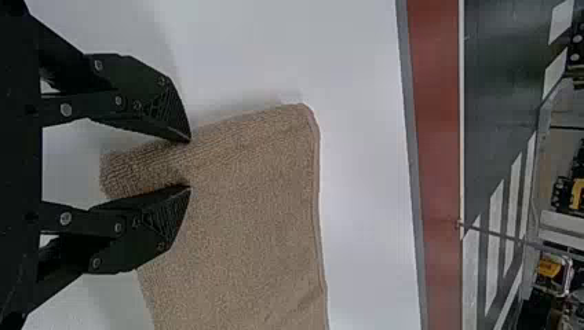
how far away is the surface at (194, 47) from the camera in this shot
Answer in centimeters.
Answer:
22.0cm
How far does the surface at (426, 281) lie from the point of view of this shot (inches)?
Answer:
112.2in
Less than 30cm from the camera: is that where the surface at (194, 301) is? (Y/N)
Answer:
Y
